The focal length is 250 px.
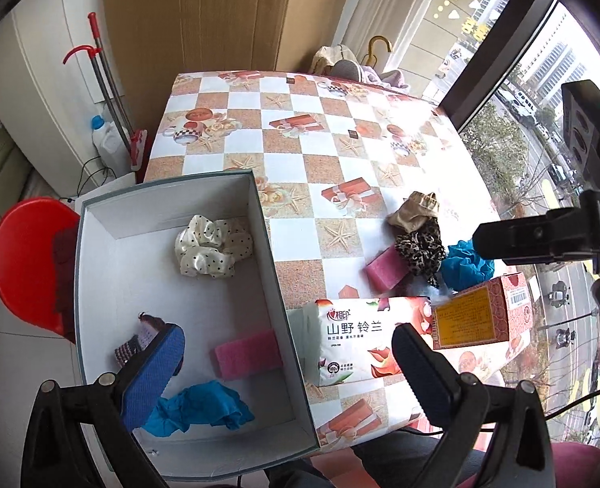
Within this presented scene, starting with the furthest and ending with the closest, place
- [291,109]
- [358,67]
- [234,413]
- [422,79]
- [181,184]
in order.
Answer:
[422,79] → [358,67] → [291,109] → [181,184] → [234,413]

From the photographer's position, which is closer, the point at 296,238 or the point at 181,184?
the point at 181,184

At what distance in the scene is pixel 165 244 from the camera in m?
0.293

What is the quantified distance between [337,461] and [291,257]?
74.7 cm

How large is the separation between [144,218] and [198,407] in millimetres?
229

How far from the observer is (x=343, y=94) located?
50.6 centimetres

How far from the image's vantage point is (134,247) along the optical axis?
0.919ft

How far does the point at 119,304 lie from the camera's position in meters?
0.247

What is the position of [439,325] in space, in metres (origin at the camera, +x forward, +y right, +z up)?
(0.311, 0.208, -0.117)

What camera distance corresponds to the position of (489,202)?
49.8cm

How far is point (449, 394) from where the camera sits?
0.190 ft

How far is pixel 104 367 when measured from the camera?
17.2 centimetres

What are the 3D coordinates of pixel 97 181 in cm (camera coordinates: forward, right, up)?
(81.3, -90.1, 29.5)

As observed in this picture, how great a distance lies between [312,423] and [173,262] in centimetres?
24.5

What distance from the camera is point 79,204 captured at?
0.615 m

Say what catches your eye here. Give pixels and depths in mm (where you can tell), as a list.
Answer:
- red stool (24, 258)
- blue cloth (201, 409): 181 mm
- mop (108, 89): 484 mm
- pink sponge (248, 353): 246 mm
- dotted cream scrunchie (209, 246): 278 mm
- grey-walled box (270, 262): 222 mm

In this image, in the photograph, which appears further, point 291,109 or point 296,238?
point 291,109

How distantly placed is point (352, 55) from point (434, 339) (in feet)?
3.122
